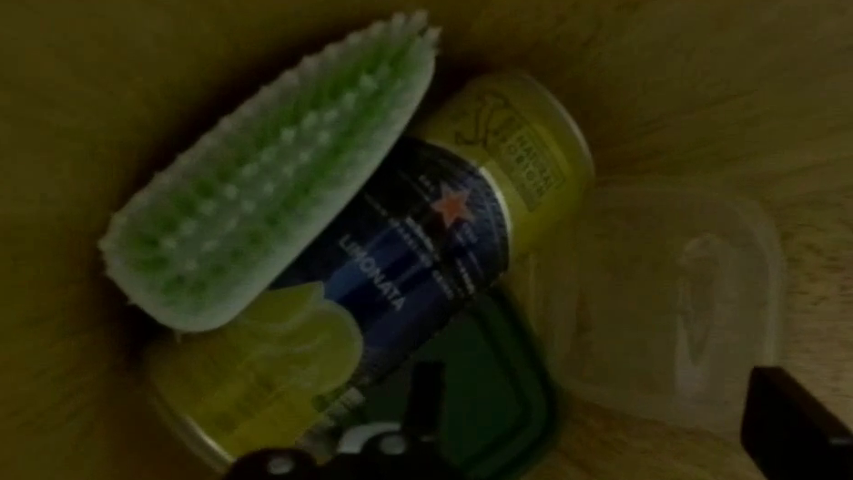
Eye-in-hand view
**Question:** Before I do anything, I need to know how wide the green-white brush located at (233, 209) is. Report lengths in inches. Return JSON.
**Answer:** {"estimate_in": 1.4}

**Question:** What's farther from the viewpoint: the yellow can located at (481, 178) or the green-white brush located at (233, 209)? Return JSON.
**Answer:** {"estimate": "yellow can"}

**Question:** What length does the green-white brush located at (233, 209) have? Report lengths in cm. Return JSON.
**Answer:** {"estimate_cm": 10.3}

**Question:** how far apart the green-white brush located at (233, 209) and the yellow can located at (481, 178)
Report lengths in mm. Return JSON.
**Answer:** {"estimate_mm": 70}

